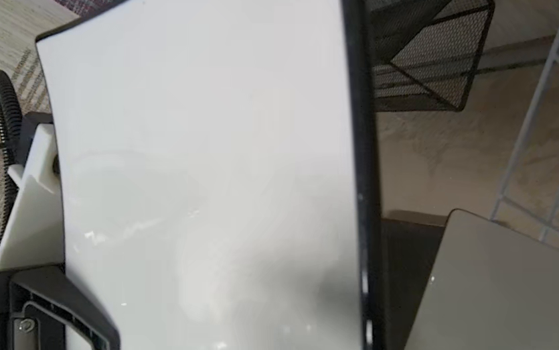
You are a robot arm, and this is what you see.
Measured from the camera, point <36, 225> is 0.257 metres away.
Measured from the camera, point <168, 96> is 0.135 metres away.
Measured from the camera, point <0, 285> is 0.242 metres away.
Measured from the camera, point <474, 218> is 0.224 metres away.
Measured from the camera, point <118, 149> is 0.177 metres away.
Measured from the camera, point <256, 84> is 0.096 metres away.
